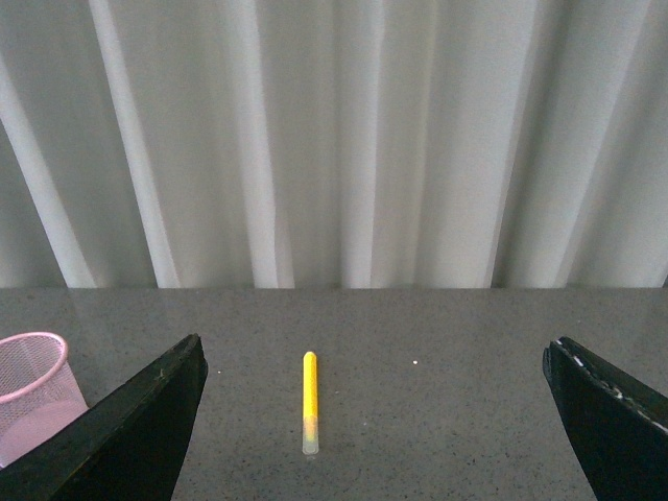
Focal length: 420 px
how far the pink cup at (33, 391) from gripper fingers
In centimetres, please. Round it. Don't use digits.
Thirty-eight centimetres.

